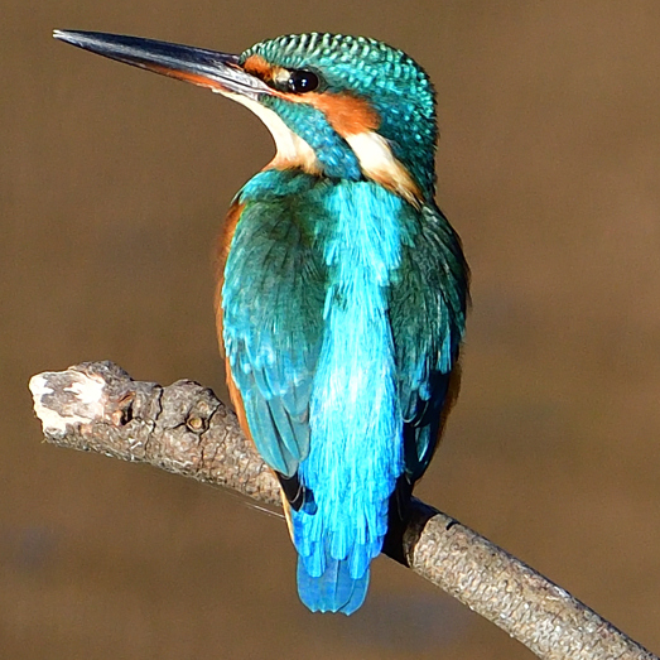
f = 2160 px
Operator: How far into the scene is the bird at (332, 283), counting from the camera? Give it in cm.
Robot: 43 cm.
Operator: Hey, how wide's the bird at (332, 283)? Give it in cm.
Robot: I'd estimate 5 cm.
